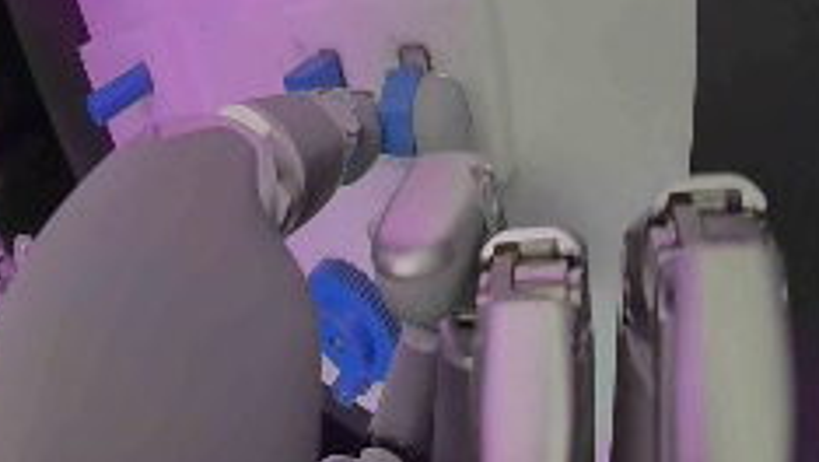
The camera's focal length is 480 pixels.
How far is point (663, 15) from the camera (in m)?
0.10
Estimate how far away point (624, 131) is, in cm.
11.5
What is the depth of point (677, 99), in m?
0.10
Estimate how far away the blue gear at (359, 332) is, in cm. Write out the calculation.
Actual size ≈ 6.0 cm
Endpoints: (349, 263), (368, 388)
Apparent size = √((368 − 349)² + (388 − 263)²) = 126 px
Distance from the camera = focal length × actual size / apparent size = 480 × 6.0 / 126 = 22.9 cm
